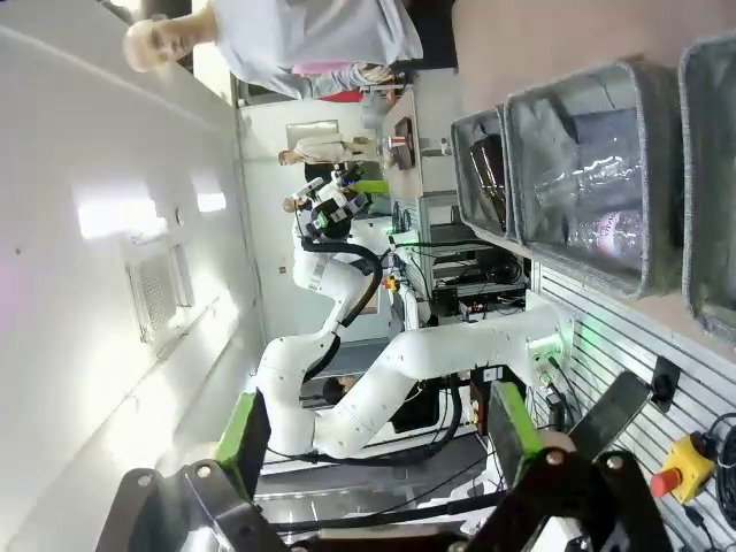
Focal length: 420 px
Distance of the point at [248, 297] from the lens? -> 5.18 m.
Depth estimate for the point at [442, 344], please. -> 0.90 m.
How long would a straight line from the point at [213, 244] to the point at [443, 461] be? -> 3.07 m.
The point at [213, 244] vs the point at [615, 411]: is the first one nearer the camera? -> No.
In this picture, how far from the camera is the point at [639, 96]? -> 0.26 m.
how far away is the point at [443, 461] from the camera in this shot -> 3.21 m.
